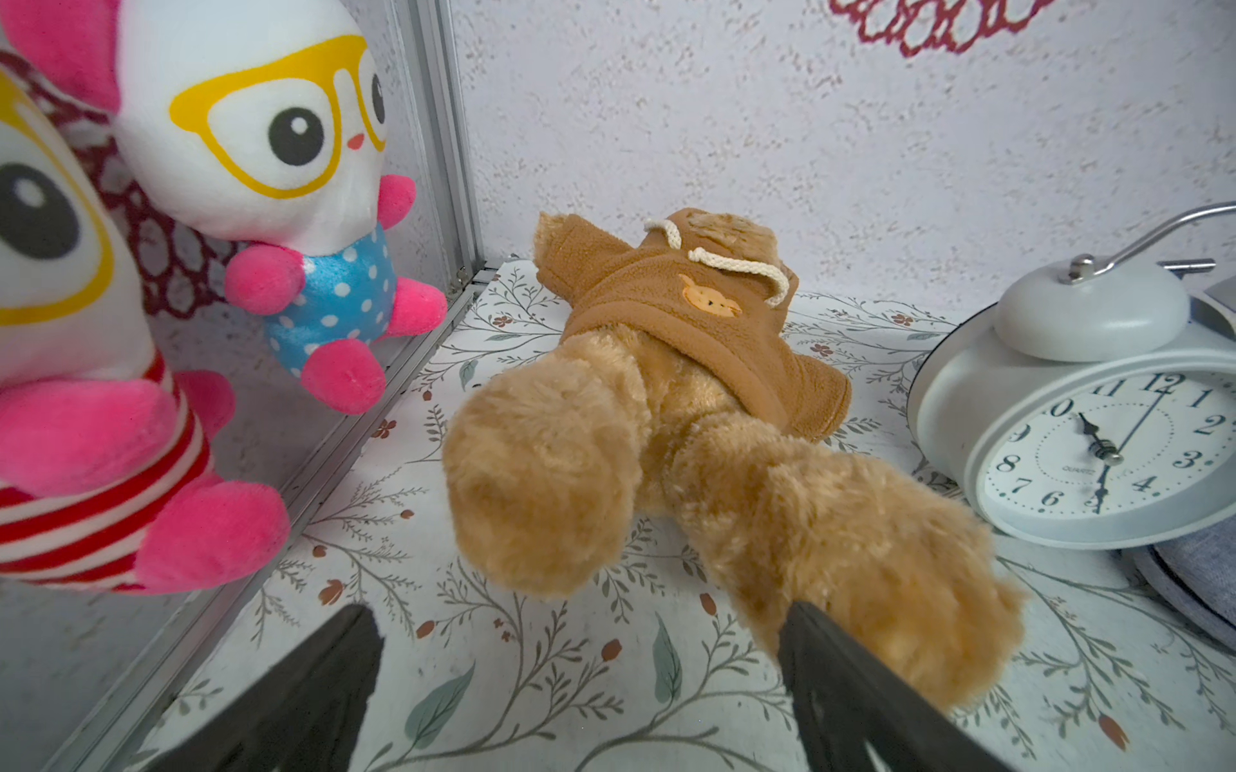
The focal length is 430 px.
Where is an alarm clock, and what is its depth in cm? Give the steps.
Position in the image: (1070, 411)
Edge pixels: (1071, 260), (1071, 547)
Apparent span = 547 - 260 = 287 px
Real span ≈ 12.1 cm
Distance from the camera = focal length * real span / apparent span = 430 * 12.1 / 287 = 18.1 cm
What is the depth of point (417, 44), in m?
0.342
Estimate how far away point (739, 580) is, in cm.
12.5
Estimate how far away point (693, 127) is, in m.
0.366
